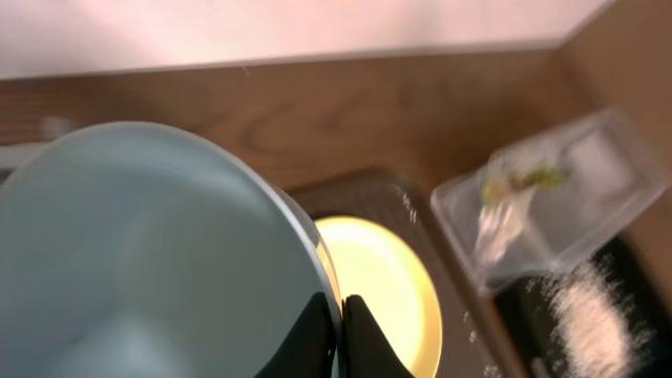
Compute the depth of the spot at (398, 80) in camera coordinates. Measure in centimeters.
Along the camera's viewing axis, the spot at (398, 80) is 50.3 cm out.
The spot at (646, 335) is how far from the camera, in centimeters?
Measured from the camera, the spot at (646, 335) is 47.4 cm away.
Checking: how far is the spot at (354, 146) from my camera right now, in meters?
The distance from the camera to the spot at (354, 146) is 0.419 m.
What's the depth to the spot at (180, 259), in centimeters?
Seen from the camera, the spot at (180, 259) lies at a depth of 13.2 cm.
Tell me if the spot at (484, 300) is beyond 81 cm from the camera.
No
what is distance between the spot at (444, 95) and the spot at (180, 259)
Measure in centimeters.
The segment joining the spot at (444, 95) and the spot at (180, 259) has a length of 49.1 cm.
